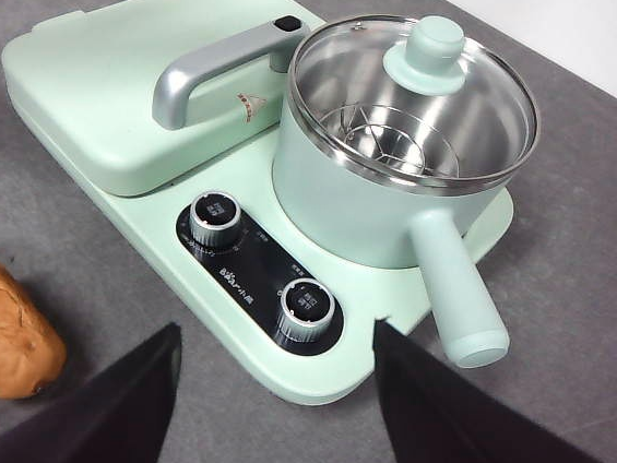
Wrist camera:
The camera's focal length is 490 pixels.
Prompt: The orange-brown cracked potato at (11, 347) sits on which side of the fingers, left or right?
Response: left

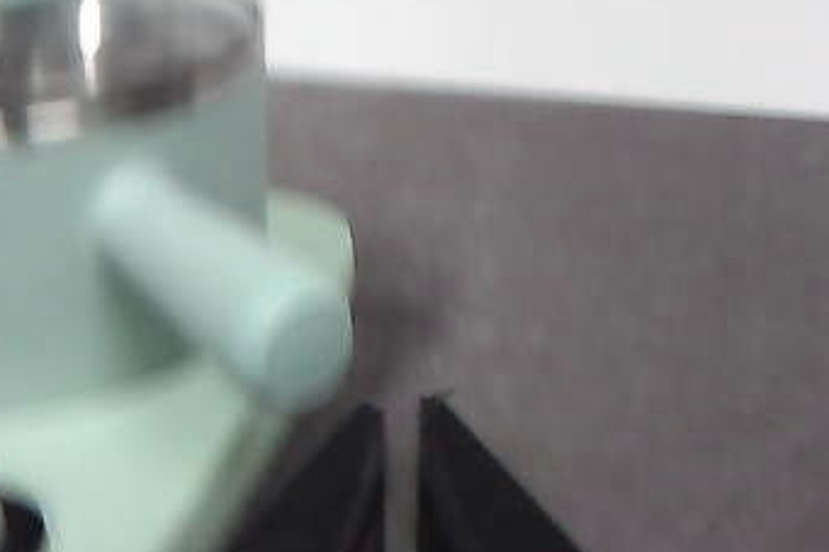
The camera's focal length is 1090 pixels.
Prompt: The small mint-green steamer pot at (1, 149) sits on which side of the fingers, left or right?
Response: left

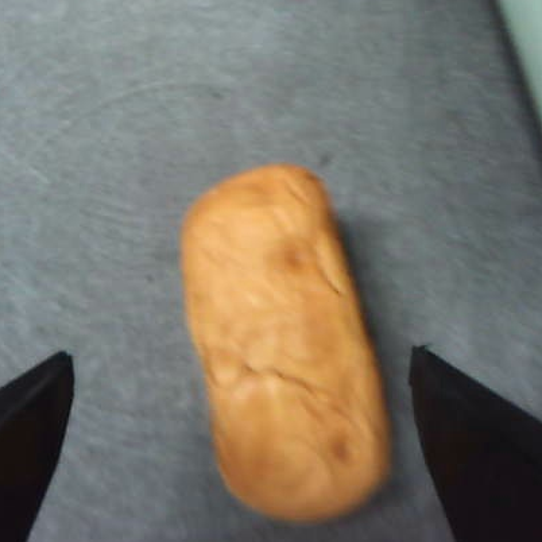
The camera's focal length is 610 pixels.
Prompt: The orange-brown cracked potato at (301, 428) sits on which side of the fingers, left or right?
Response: right

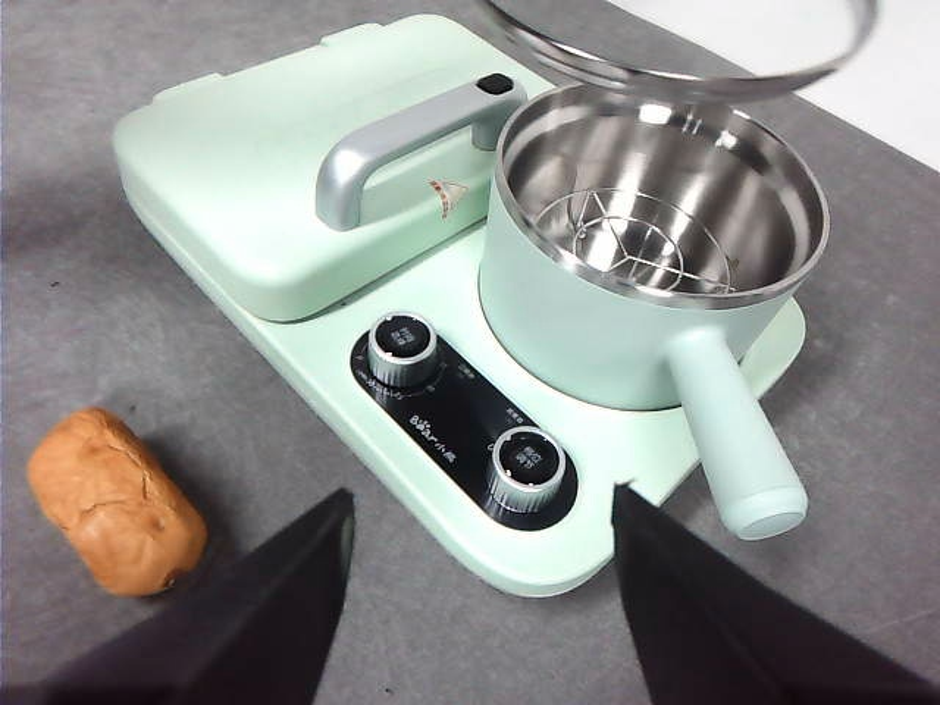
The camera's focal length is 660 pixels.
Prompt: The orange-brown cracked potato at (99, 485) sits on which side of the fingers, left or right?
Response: left

